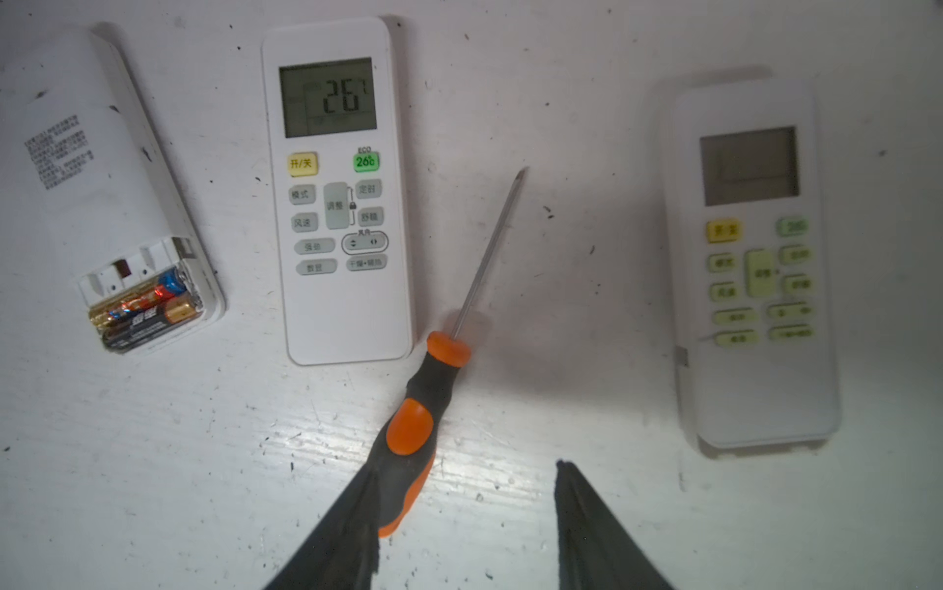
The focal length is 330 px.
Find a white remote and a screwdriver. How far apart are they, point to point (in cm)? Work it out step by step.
White remote: pixel (325, 62), depth ≈ 13.1 cm
Screwdriver: pixel (401, 457), depth ≈ 12.8 cm
Difference in the image plane ≈ 14.8 cm
Depth difference = 13.1 − 12.8 = 0.3 cm
Straight-line distance = √(difference in the image plane² + depth difference²) = √(14.8² + 0.3²) = 14.8 cm
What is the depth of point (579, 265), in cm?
14.4
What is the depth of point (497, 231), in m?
0.142
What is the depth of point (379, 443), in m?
0.132
